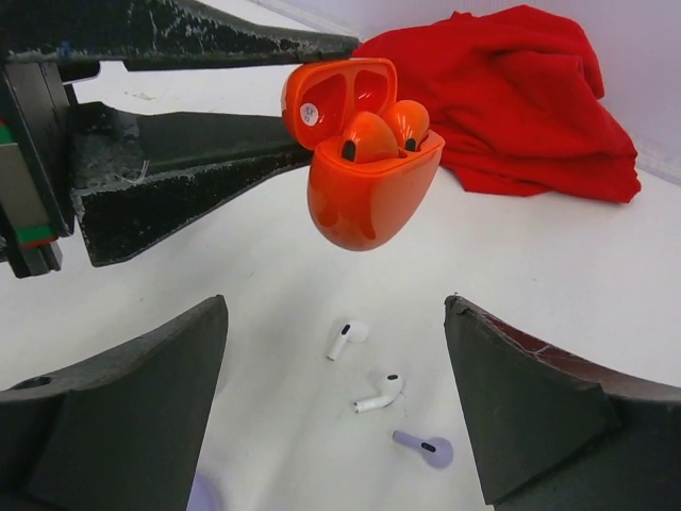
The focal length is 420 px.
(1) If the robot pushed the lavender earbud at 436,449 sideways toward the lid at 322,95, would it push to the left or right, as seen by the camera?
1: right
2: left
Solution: 2
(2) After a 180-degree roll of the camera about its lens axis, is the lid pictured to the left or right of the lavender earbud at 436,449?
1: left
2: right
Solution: 2
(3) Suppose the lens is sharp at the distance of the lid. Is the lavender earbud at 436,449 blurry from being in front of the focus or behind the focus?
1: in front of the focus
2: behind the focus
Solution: 2
